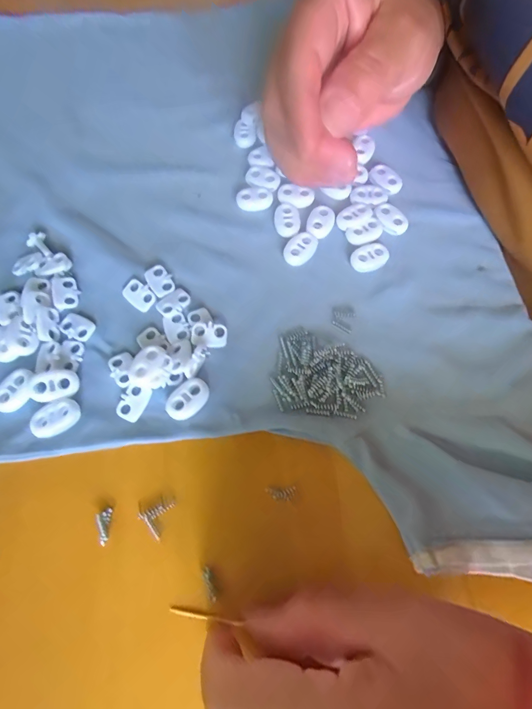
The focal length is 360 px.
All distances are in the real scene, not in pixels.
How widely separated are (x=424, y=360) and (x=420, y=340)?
0.037 ft

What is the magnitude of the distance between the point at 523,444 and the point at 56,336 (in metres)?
0.23

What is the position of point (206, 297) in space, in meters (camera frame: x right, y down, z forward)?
(-0.033, -0.032, 0.198)

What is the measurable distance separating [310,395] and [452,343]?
0.267ft

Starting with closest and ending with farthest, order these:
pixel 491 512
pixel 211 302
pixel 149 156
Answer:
pixel 491 512 → pixel 211 302 → pixel 149 156

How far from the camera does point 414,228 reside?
212 mm

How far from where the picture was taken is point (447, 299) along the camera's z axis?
19.7cm

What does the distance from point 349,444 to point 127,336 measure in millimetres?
125

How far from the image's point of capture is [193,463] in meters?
0.17

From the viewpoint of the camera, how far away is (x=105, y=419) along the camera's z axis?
17.2 centimetres

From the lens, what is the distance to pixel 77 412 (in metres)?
0.17

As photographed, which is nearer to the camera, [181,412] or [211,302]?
[181,412]

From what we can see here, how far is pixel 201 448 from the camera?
0.17m

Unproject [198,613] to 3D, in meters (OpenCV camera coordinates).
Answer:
(-0.028, 0.106, 0.147)

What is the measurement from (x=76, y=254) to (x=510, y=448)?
246mm

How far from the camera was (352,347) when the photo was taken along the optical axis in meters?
0.18

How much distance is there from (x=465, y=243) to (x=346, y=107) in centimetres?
10.9

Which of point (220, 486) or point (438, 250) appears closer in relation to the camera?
point (220, 486)

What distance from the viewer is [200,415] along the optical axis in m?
0.17

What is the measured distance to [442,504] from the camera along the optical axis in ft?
0.51

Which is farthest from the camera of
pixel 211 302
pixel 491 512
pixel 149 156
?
pixel 149 156

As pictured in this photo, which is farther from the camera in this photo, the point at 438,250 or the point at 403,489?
the point at 438,250

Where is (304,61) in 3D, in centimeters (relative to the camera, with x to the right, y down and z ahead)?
(1.6, -11.9, 14.5)
